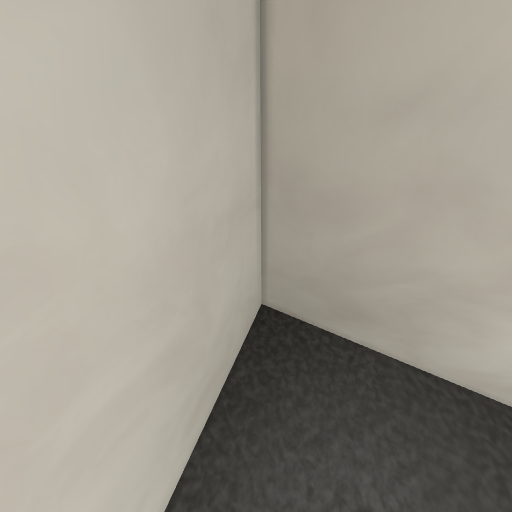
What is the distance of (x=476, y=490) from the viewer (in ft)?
3.367

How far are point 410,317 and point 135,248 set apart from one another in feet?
3.965

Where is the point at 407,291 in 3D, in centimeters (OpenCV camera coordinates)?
(65.5, 15.4, 89.0)

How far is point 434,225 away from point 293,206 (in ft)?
1.483

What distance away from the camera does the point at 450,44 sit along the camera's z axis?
1.257 ft

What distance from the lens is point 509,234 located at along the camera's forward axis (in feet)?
1.870

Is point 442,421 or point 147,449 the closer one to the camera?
point 147,449

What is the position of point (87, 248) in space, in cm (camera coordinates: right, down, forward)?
(-22.8, -1.0, 27.8)

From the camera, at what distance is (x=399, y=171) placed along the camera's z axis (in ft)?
1.869

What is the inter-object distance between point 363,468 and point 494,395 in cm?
89.8

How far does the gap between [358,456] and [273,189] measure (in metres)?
1.459

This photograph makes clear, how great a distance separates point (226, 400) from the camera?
1275mm

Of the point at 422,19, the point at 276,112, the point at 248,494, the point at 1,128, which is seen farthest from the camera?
the point at 248,494

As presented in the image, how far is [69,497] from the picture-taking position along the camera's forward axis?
0.394 m

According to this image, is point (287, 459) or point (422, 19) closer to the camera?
point (422, 19)

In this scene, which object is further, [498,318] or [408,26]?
[498,318]

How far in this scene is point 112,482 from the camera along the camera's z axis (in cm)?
51.3

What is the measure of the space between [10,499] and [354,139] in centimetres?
94.1

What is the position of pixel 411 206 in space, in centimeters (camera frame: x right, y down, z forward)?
(47.2, -15.0, 62.4)

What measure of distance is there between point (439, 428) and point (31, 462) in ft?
5.787

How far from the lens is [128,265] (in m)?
0.349

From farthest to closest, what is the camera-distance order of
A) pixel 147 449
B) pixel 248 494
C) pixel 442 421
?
pixel 442 421
pixel 248 494
pixel 147 449

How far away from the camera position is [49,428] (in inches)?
12.24
